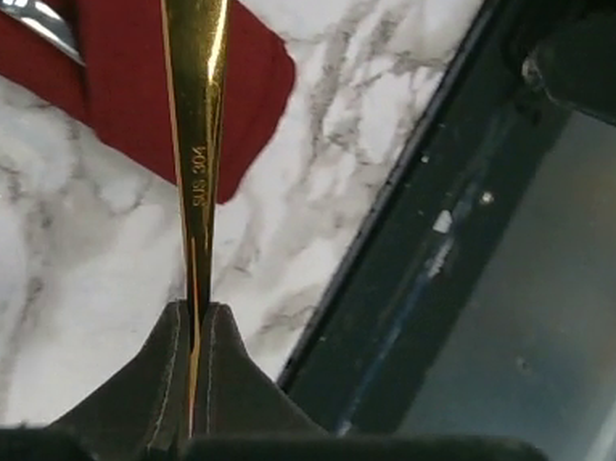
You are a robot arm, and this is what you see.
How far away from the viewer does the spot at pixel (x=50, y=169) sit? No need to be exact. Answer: It's roughly 26 centimetres from the lens.
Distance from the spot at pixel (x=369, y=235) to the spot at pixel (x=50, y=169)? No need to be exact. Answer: About 22 centimetres apart.
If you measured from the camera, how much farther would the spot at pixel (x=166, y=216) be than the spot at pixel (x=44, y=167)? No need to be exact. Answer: By about 5 centimetres.
